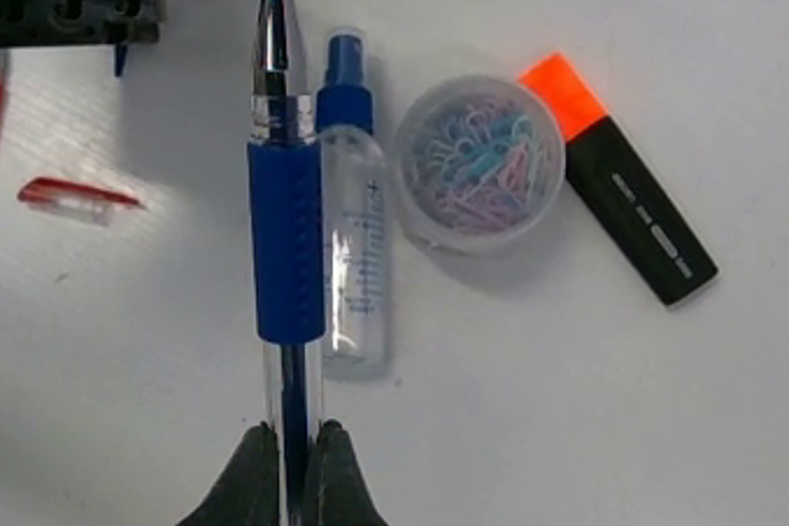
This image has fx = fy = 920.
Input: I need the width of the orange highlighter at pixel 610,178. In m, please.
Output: about 0.026 m
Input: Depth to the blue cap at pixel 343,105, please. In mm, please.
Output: about 347 mm
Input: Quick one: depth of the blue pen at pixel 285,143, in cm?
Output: about 12.5 cm
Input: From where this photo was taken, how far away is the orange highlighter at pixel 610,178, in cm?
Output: about 34.4 cm
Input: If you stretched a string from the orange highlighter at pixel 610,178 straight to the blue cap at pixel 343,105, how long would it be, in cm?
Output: about 10.5 cm
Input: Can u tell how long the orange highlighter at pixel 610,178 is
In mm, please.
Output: about 105 mm
